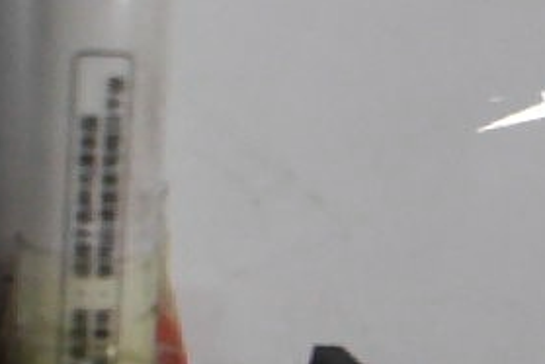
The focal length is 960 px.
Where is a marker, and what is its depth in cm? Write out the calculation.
Location: (92, 347)
Opposite edges: (17, 199), (163, 199)
Apparent size = 163 - 17 = 146 px
Actual size ≈ 1.4 cm
Depth = focal length · actual size / apparent size = 960 · 1.4 / 146 = 9.2 cm
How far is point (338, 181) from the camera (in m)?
0.131
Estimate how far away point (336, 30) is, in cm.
12.9
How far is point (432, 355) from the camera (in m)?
0.139
